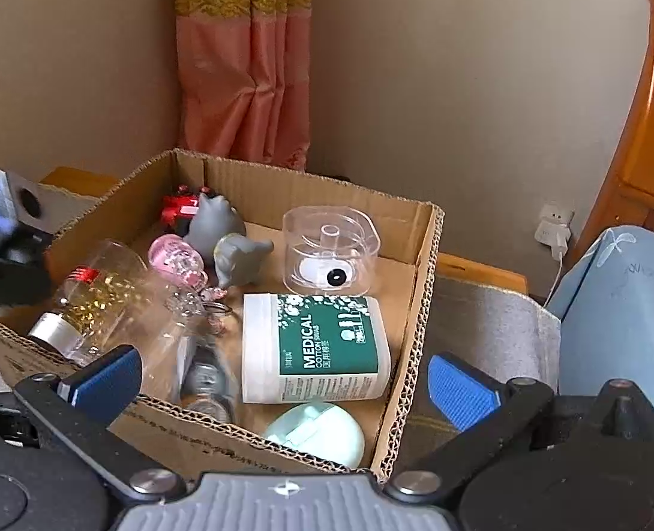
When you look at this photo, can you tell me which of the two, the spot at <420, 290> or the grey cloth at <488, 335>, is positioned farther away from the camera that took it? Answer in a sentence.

Depth comparison of the spot at <420, 290> and the grey cloth at <488, 335>: the farther is the grey cloth at <488, 335>.

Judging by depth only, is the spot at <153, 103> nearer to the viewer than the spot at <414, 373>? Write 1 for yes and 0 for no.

0

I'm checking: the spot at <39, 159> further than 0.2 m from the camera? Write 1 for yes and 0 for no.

1

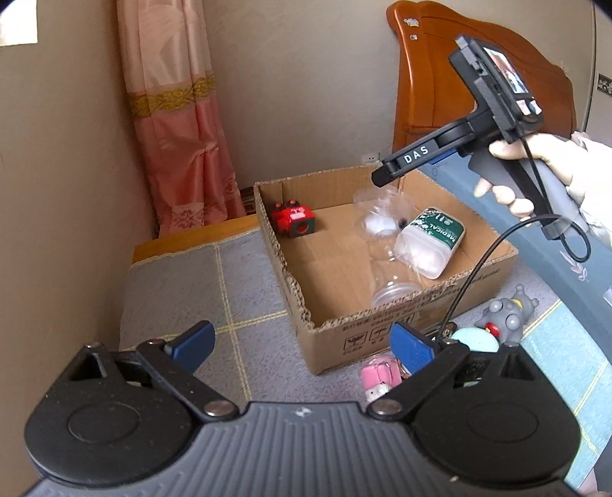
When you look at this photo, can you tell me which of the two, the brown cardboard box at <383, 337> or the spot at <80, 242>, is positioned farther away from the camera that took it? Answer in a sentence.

Depth comparison of the brown cardboard box at <383, 337> and the spot at <80, 242>: the farther is the spot at <80, 242>.

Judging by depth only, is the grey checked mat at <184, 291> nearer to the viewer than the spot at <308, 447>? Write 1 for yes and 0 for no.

0

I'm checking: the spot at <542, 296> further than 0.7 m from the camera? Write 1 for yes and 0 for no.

0

